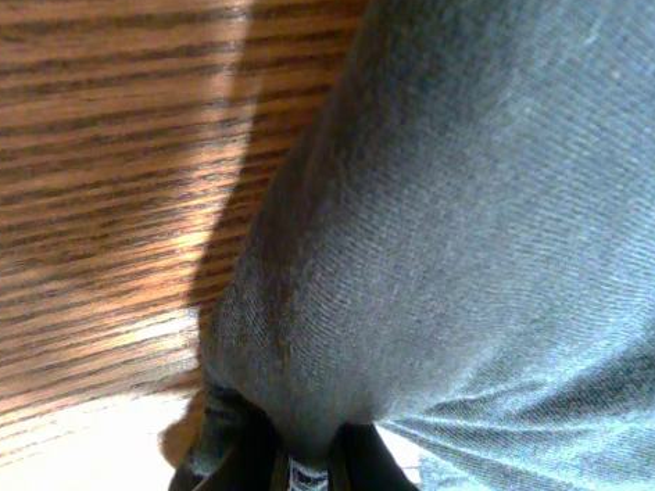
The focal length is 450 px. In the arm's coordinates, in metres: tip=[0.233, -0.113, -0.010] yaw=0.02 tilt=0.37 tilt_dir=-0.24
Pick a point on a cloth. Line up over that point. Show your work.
Cloth: at (489, 298)
Going straight down, the gripper lands at: (309, 402)
Gap right in the picture ≈ 0.036 m
Gap up in the picture ≈ 0.022 m
Picture right, in the arm's axes = (cos(yaw), sin(yaw)) = (cos(0.02), sin(0.02)) = (1.000, 0.020)
Picture up, in the arm's axes = (-sin(yaw), cos(yaw)) = (-0.020, 1.000)
Move = gap right * picture right + gap up * picture up = 0.036 * (1.000, 0.020) + 0.022 * (-0.020, 1.000) = (0.036, 0.023) m
Goal = tip + move = (0.233, -0.113) + (0.036, 0.023) = (0.269, -0.090) m
Distance to move = sqrt(0.036^2 + 0.023^2) = 0.043 m
Lined up before the move (within 0.02 m)? 0.043 >= 0.02, so no
